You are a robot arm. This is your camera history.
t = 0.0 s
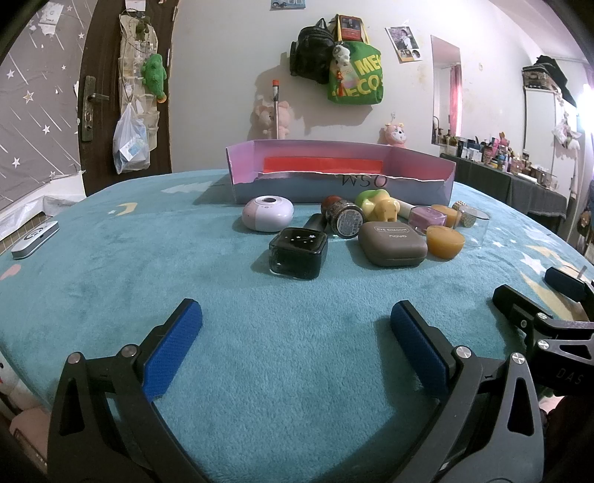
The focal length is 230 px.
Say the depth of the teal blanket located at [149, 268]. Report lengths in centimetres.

14.6cm from the camera.

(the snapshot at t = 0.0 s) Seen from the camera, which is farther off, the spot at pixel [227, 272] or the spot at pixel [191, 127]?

The spot at pixel [191, 127] is further away.

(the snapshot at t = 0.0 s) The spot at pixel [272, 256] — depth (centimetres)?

Roughly 14.5cm from the viewpoint.

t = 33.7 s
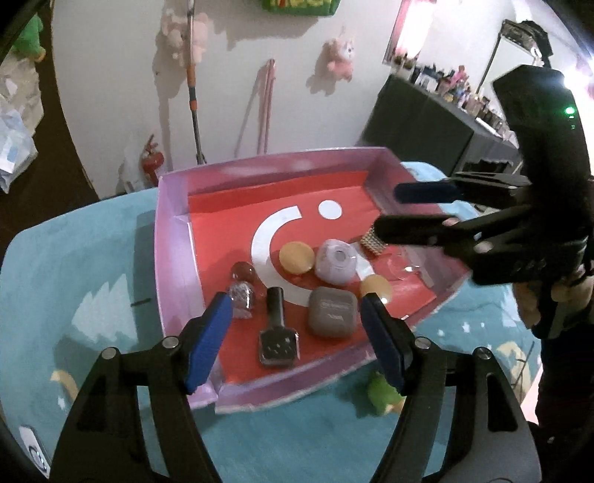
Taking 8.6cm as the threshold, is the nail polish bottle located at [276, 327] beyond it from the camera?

yes

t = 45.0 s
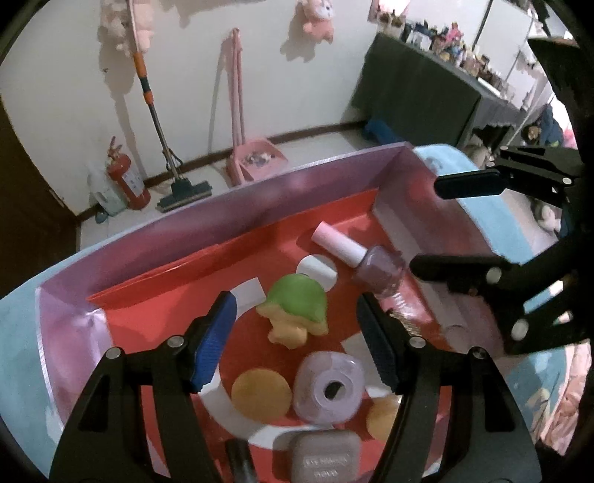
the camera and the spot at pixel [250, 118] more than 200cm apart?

no

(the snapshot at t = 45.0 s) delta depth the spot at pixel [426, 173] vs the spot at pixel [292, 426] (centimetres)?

The spot at pixel [426, 173] is 4.4cm farther back.

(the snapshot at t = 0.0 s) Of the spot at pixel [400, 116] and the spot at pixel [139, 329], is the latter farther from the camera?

no

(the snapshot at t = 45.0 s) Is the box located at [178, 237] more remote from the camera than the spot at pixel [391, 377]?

yes

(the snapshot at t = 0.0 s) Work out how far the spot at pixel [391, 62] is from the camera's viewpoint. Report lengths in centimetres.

Looks like 106.4cm.

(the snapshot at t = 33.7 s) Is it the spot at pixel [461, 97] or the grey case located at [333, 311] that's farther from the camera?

The more distant is the spot at pixel [461, 97].

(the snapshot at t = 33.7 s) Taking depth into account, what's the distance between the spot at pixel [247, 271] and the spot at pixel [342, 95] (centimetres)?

Somewhere around 133.2cm.

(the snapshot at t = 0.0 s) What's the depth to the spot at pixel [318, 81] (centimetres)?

Somewhere near 108.0cm.

